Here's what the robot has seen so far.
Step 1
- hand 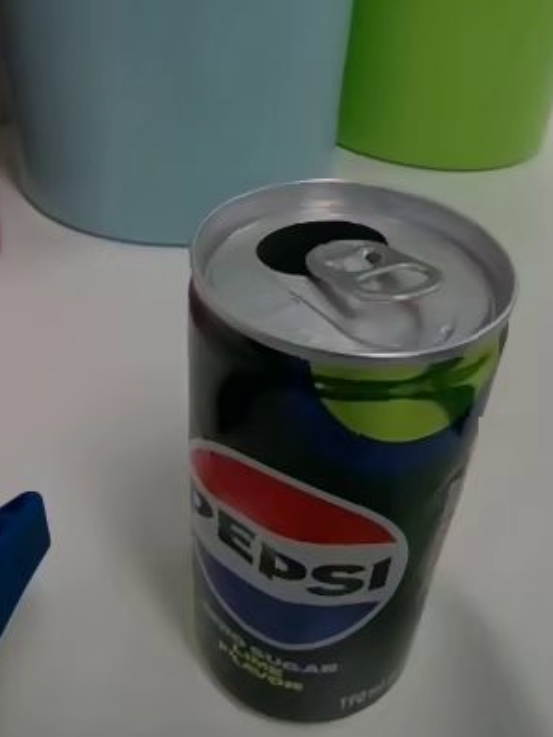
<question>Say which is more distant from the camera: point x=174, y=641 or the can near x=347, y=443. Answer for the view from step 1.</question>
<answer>point x=174, y=641</answer>
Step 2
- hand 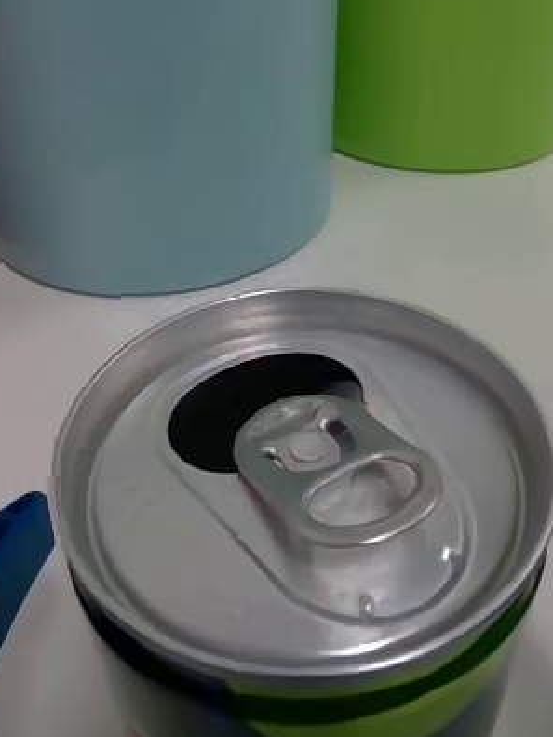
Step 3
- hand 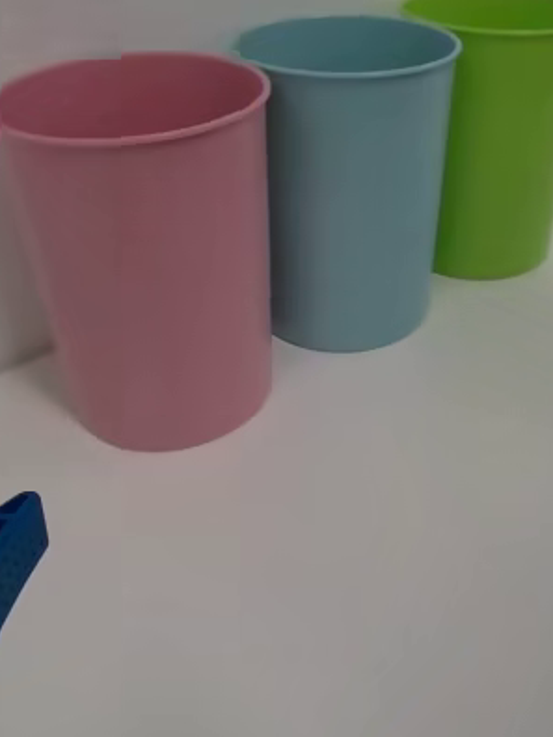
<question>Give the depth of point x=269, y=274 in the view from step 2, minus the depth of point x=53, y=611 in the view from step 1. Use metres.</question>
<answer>0.102</answer>
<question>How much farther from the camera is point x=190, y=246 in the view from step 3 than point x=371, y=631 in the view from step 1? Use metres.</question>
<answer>0.274</answer>
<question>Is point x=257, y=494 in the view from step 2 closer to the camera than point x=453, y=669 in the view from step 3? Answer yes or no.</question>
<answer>Yes</answer>
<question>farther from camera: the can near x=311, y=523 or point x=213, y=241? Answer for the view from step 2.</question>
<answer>point x=213, y=241</answer>
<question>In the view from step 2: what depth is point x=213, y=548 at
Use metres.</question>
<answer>0.072</answer>
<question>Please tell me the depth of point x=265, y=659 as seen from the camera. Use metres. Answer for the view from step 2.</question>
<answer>0.063</answer>
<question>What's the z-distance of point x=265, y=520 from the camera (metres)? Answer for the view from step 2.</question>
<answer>0.074</answer>
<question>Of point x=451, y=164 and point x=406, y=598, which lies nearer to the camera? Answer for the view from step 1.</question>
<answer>point x=406, y=598</answer>
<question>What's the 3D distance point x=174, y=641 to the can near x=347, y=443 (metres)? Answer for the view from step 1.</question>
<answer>0.092</answer>
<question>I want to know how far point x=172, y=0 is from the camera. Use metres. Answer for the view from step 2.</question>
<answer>0.206</answer>
